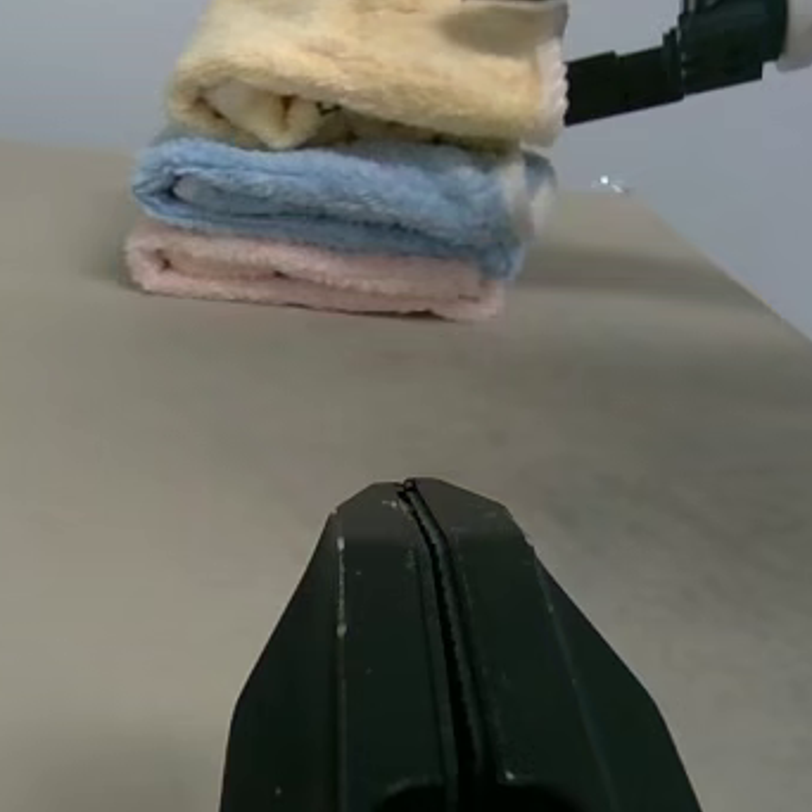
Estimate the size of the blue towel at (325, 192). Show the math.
True size ≈ 14.6 cm
Edges: (137, 169), (535, 219)
Size in pixels = √((535 - 137)² + (219 - 169)²) = 401 px
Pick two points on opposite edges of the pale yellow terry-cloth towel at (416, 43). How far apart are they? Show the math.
True size ≈ 13.4 cm
Edges: (191, 43), (559, 43)
Size in pixels = 559 - 191 = 368 px
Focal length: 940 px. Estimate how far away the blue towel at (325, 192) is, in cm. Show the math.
Distance from the camera = focal length × true size / size in pixels = 940 × 14.6 / 401 = 34.2 cm
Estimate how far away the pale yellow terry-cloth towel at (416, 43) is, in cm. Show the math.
Distance from the camera = focal length × true size / size in pixels = 940 × 13.4 / 368 = 34.2 cm
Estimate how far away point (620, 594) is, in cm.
21.0
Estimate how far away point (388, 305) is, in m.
0.36
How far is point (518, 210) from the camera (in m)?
0.33
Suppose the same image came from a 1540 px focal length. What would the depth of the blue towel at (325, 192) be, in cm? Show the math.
Distance from the camera = focal length × true size / size in pixels = 1540 × 14.6 / 401 = 56.1 cm
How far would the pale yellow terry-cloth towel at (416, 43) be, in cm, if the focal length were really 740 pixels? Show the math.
Distance from the camera = focal length × true size / size in pixels = 740 × 13.4 / 368 = 26.9 cm
